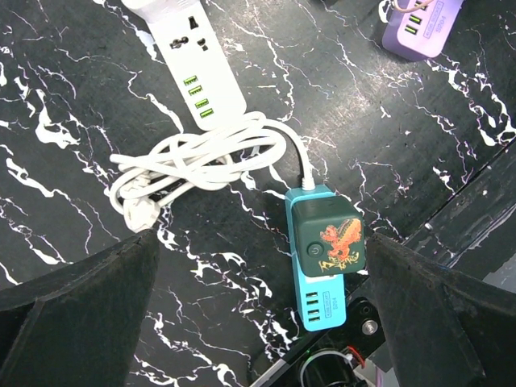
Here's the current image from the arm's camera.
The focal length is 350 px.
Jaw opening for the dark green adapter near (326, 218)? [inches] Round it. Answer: Approximately 2 inches
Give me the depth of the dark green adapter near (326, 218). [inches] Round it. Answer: Approximately 12 inches
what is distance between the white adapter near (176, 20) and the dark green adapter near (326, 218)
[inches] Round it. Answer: Approximately 8 inches
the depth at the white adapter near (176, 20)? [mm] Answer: Approximately 291 millimetres
